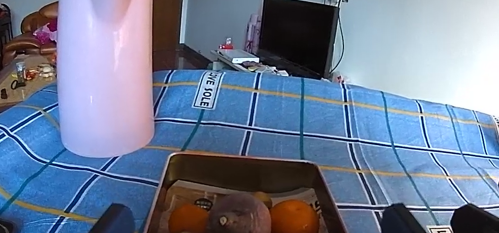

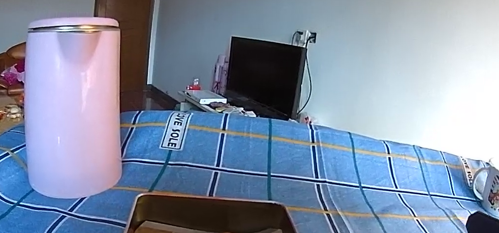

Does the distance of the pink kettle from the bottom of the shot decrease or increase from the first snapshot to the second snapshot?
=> decrease
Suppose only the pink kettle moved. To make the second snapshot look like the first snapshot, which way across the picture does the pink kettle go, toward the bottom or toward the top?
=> toward the top
